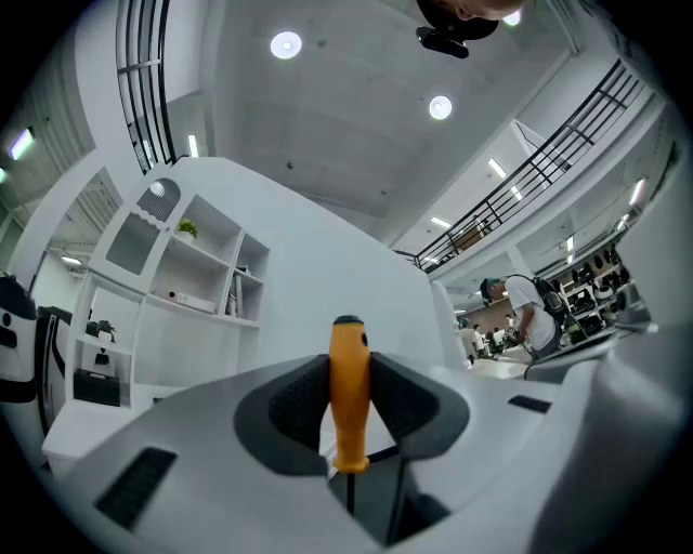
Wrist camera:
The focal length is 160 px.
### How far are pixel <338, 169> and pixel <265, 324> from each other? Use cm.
I get 497.0 centimeters.

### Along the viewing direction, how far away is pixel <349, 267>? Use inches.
About 71.7 inches from the camera.

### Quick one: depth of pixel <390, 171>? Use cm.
466.4 centimeters.

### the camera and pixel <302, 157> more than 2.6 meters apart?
yes

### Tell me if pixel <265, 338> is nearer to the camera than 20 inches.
no

